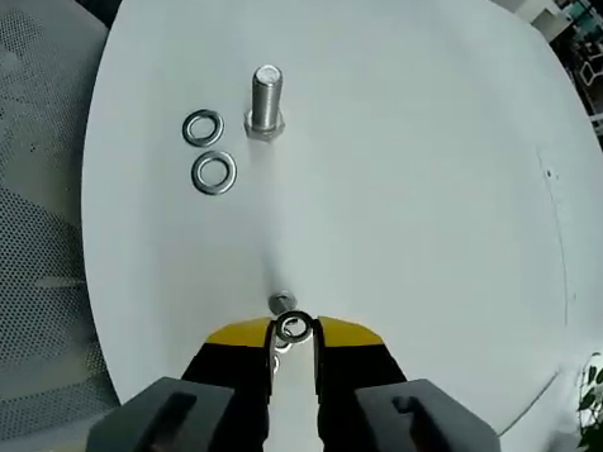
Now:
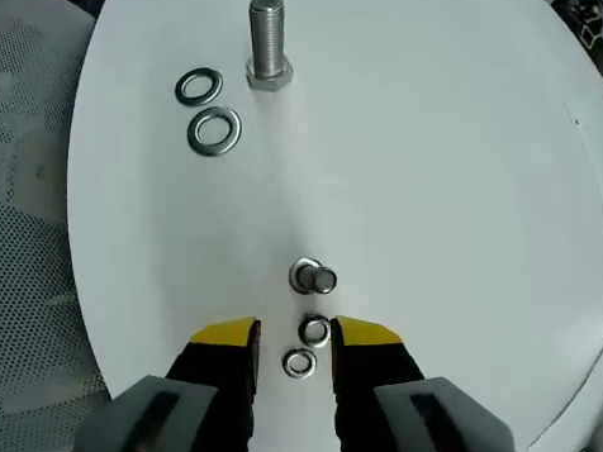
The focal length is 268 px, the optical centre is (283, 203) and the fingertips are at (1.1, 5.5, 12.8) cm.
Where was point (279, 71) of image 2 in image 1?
[273, 126]
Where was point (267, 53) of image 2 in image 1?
[265, 113]
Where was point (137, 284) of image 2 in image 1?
[142, 292]
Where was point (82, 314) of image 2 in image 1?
[91, 310]
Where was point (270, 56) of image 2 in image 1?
[266, 115]
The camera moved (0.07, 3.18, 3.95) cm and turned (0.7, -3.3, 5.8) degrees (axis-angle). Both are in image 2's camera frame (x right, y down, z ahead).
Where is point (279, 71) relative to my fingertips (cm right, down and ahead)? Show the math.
Same point in image 1: (273, 126)
Lens distortion: too large to triangulate
Depth by eye ≈ 16.6 cm
Right of the camera ≈ -0.3 cm
Down from the camera ≈ -8.9 cm
Offset = (right, down, depth) - fingertips = (-0.3, -8.9, 16.6) - (1.1, 5.5, 12.8) = (-1.4, -14.4, 3.8) cm
Would closing now pinch that exact spot? no
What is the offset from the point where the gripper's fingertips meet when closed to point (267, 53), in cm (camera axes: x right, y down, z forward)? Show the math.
Same point in image 1: (265, 113)
Lens distortion: too large to triangulate
Depth by eye ≈ 14.9 cm
Right of the camera ≈ -1.0 cm
Down from the camera ≈ -9.4 cm
Offset = (right, down, depth) - fingertips = (-1.0, -9.4, 14.9) - (1.1, 5.5, 12.8) = (-2.1, -14.9, 2.1) cm
Would closing now pinch that exact spot? no
